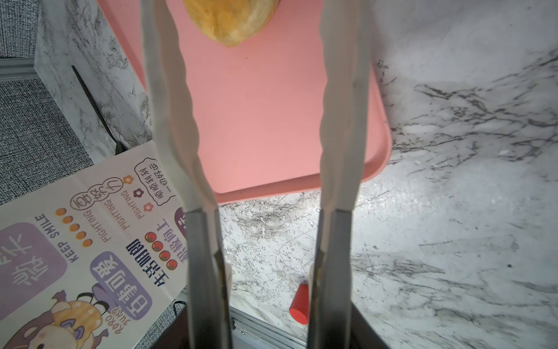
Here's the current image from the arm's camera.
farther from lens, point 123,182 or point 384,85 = point 123,182
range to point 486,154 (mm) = 129
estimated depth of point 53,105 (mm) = 574
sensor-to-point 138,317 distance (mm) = 252
